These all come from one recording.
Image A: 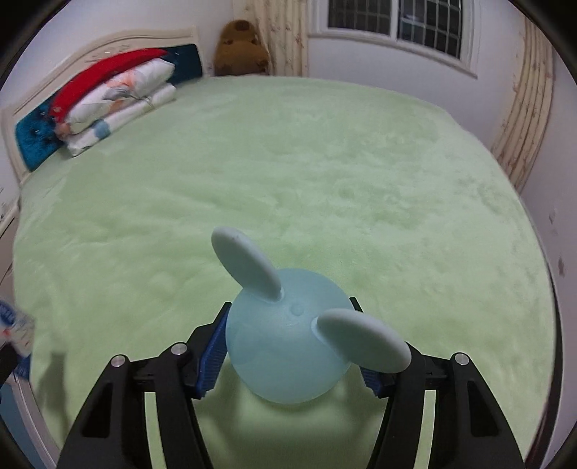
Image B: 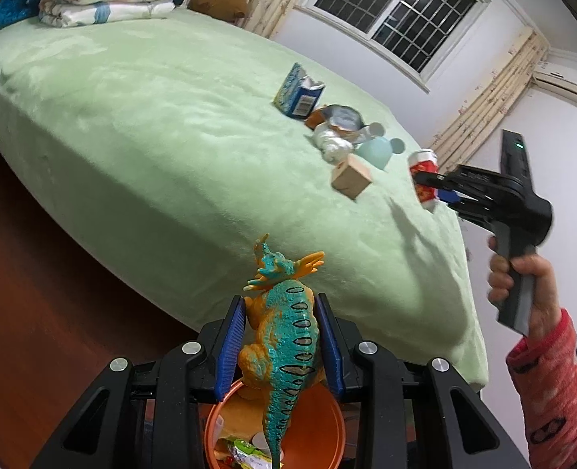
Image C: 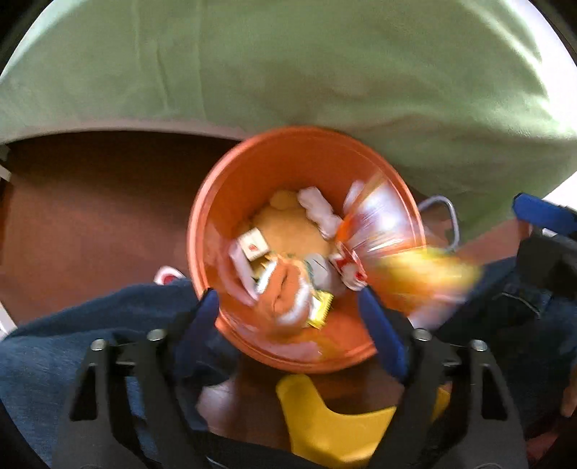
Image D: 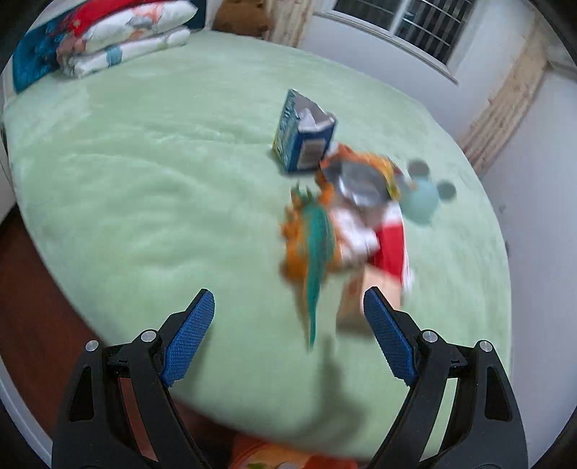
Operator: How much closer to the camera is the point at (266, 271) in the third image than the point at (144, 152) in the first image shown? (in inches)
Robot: 3.1 in
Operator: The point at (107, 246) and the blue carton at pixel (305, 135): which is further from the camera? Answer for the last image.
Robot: the blue carton at pixel (305, 135)
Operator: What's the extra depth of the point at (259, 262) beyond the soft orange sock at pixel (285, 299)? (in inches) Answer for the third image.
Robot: about 2.1 in
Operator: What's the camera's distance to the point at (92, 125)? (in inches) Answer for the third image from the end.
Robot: about 7.4 in
